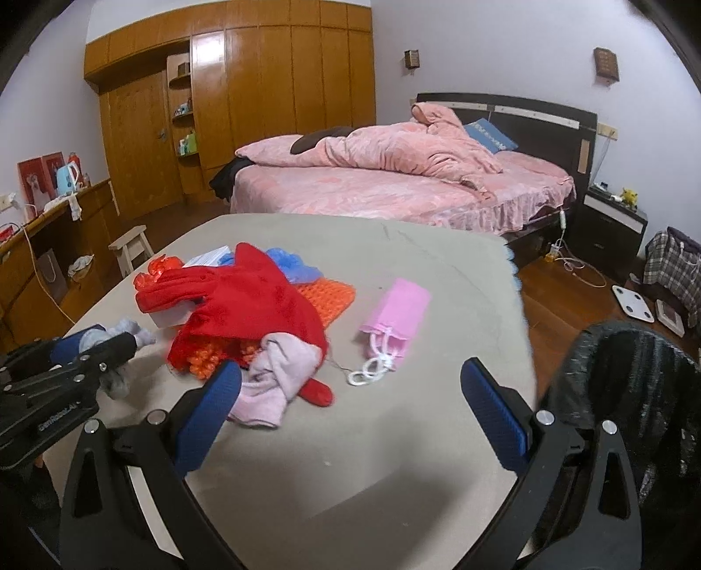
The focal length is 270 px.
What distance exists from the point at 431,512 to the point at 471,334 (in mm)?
158

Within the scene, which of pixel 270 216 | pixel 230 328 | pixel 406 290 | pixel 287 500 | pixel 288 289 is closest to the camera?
pixel 287 500

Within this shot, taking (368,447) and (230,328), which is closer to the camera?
(368,447)

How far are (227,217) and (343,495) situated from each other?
21.95 inches

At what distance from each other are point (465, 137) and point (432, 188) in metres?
0.695

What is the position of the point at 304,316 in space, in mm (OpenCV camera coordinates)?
(-37, 23, 205)

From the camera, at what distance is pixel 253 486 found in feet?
0.404

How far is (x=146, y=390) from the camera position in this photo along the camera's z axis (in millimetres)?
174

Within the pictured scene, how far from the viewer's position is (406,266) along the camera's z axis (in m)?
0.322

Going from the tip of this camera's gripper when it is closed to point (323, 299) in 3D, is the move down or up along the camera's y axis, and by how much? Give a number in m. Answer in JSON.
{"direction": "up", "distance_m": 0.025}

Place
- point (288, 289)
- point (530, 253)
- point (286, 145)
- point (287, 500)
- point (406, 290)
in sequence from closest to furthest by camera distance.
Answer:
point (287, 500) < point (288, 289) < point (406, 290) < point (530, 253) < point (286, 145)

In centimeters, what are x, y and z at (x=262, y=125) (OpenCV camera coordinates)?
(-101.8, -184.4, 252.9)

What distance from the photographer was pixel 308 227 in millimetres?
433

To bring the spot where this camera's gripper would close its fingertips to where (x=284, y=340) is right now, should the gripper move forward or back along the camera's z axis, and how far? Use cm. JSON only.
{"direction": "forward", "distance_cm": 3.7}

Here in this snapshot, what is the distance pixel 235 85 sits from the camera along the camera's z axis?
6.924 feet

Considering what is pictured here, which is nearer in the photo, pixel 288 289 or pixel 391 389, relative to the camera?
pixel 391 389

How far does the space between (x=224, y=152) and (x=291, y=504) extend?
3.191 metres

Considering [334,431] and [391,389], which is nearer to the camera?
[334,431]

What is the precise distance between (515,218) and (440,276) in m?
0.952

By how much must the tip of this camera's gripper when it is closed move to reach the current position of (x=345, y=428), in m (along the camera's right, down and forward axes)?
(-0.006, 0.057, 0.031)

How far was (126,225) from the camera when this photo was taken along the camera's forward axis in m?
2.427

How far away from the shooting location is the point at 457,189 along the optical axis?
0.849m

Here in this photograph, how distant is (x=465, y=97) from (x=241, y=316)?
9.036ft

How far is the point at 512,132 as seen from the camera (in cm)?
164.5

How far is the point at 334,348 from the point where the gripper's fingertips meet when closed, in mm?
95

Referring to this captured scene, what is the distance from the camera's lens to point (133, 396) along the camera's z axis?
16.7cm

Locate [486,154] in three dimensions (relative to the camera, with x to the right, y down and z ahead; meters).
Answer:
(0.693, -0.681, 1.129)
